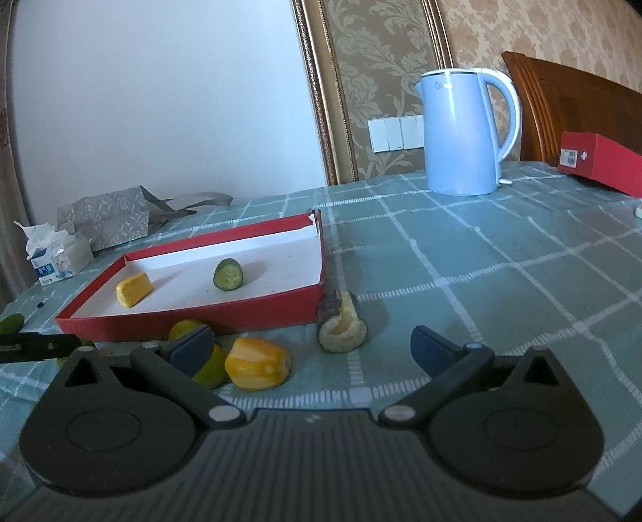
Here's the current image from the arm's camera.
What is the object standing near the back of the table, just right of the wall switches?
It is a light blue kettle with a handle on its right side.
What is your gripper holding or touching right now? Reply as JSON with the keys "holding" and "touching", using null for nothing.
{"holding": null, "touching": null}
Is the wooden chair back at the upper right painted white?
No, the chair back is brown wood.
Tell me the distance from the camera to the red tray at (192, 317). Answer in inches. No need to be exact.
about 9 inches
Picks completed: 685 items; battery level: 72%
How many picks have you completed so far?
You have completed 685 items.
